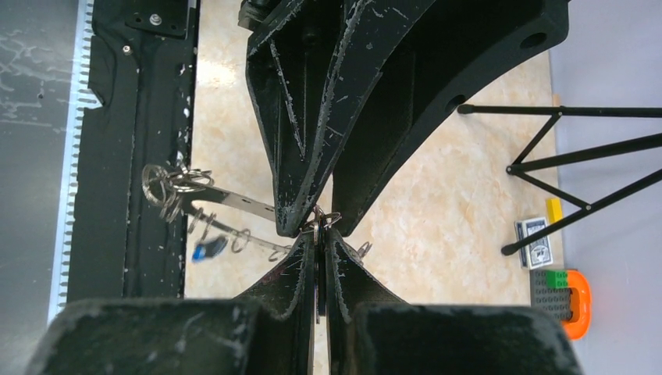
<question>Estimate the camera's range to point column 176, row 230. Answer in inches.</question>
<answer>16.3 inches</answer>
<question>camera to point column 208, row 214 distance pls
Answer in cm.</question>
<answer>43.1 centimetres</answer>
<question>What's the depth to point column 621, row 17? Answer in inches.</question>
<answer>25.0 inches</answer>
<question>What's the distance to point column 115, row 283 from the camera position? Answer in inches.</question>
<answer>15.0 inches</answer>
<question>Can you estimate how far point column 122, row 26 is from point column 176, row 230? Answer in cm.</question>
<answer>25.8 centimetres</answer>
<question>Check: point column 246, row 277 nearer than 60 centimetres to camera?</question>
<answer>yep</answer>
